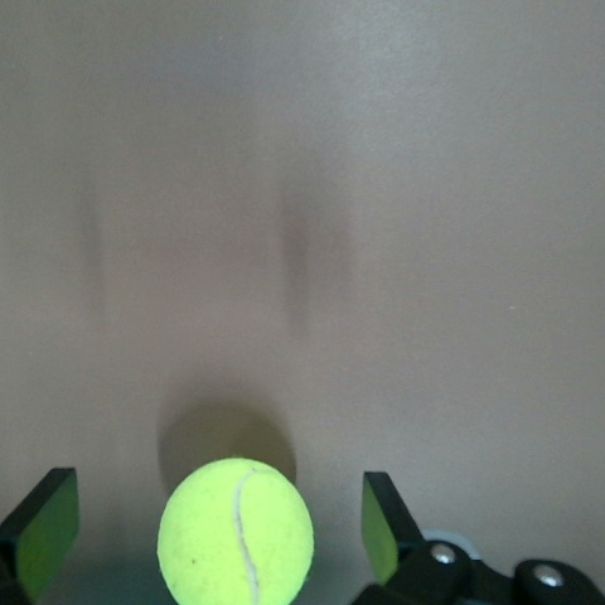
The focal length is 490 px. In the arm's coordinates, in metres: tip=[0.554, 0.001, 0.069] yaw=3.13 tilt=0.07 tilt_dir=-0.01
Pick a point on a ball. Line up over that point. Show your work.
Ball: at (235, 533)
Spot straight below the gripper: (243, 412)
Error right in the picture ≈ 0.001 m
Error up in the picture ≈ -0.026 m
Picture right, in the arm's axes = (cos(yaw), sin(yaw)) = (cos(3.13), sin(3.13)) = (-1.000, 0.012)
Picture up, in the arm's axes = (-sin(yaw), cos(yaw)) = (-0.012, -1.000)
Move = error right × picture right + error up × picture up = 0.001 × (-1.000, 0.012) + (-0.026) × (-0.012, -1.000) = (-0.001, 0.026) m
New position = tip + move = (0.554, 0.001) + (-0.001, 0.026) = (0.553, 0.027) m
Length of the move = √((-0.001)² + 0.026²) = 0.026 m
Lined up already (within 0.02 m)? 0.026 ≥ 0.02, so no
